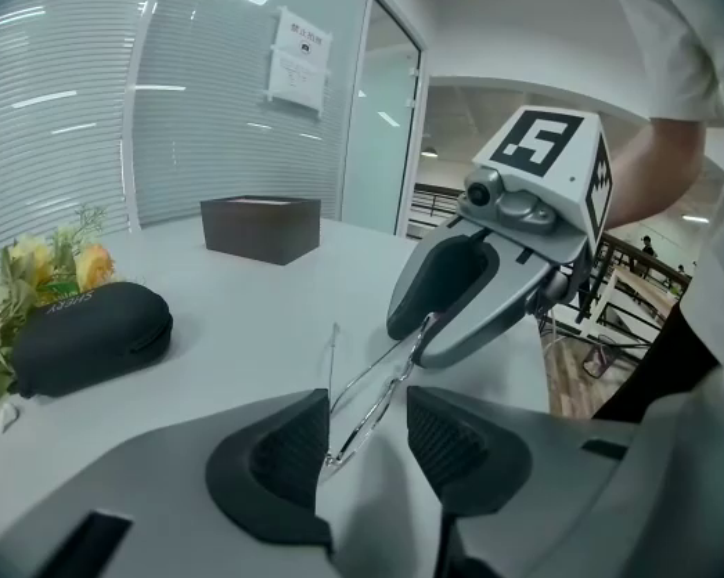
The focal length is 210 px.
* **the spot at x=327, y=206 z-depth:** 127 centimetres
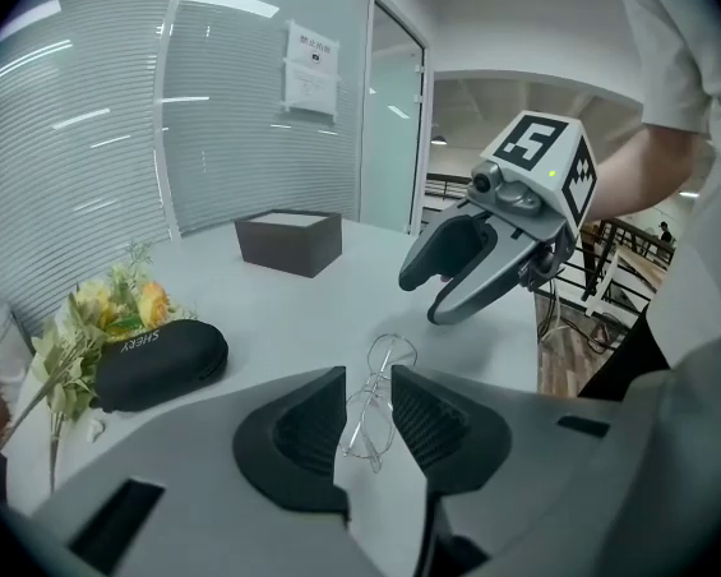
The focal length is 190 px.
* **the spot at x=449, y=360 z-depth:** 21 centimetres
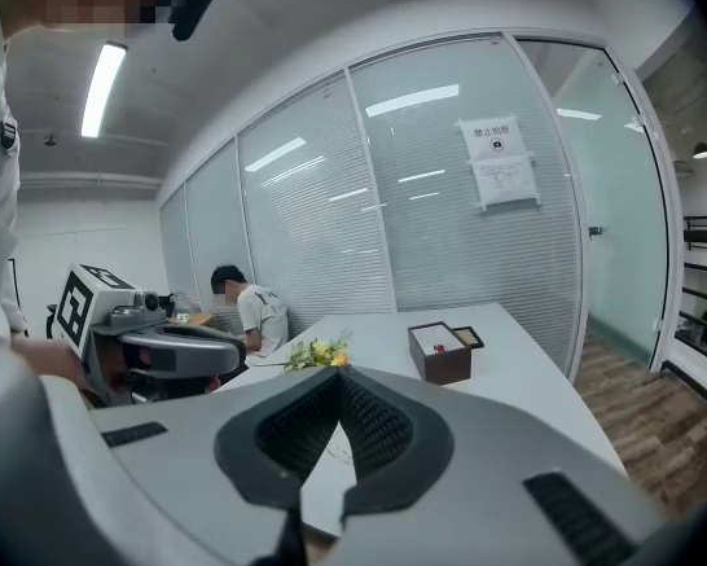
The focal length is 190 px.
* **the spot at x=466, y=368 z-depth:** 46 centimetres
